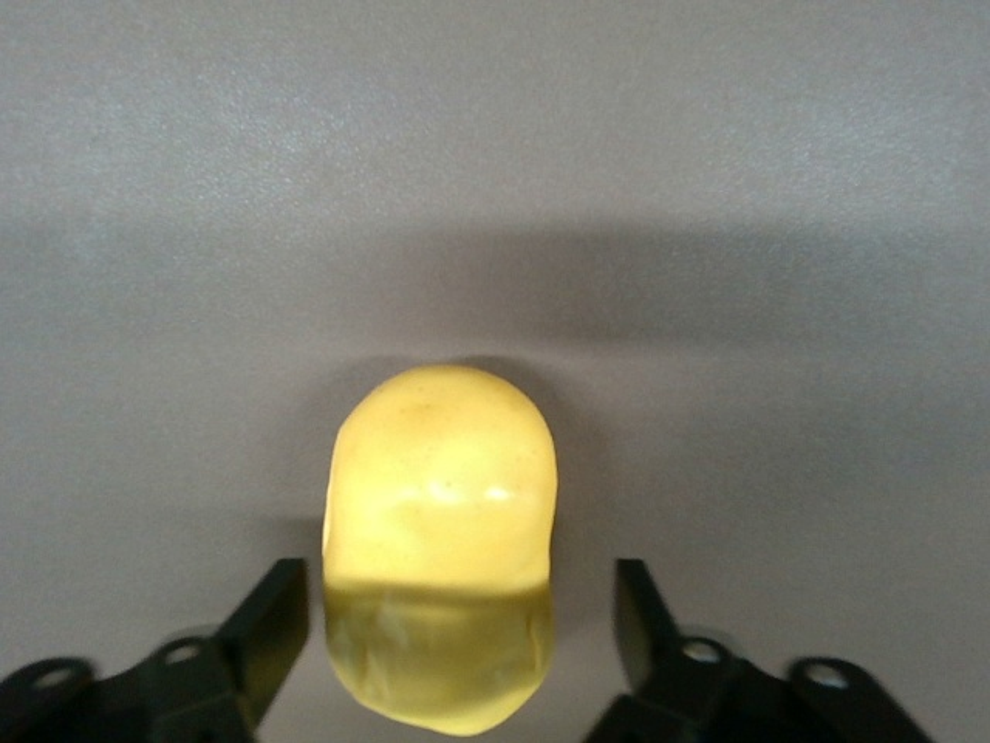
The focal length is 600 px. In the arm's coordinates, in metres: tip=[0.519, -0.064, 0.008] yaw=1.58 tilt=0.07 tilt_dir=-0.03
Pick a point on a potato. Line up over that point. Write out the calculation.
Potato: pixel (443, 540)
Going straight down, the gripper lands at: (462, 604)
Offset right in the picture ≈ -0.002 m
Offset up in the picture ≈ 0.033 m
Picture right, in the arm's axes = (cos(yaw), sin(yaw)) = (cos(1.58), sin(1.58)) = (-0.009, 1.000)
Picture up, in the arm's axes = (-sin(yaw), cos(yaw)) = (-1.000, -0.009)
Move = offset right × picture right + offset up × picture up = -0.002 × (-0.009, 1.000) + 0.033 × (-1.000, -0.009) = (-0.033, -0.002) m
Goal = tip + move = (0.519, -0.064) + (-0.033, -0.002) = (0.486, -0.066) m
Length of the move = √((-0.033)² + (-0.002)²) = 0.033 m
Lined up before moving (within 0.02 m)? 0.033 ≥ 0.02, so no
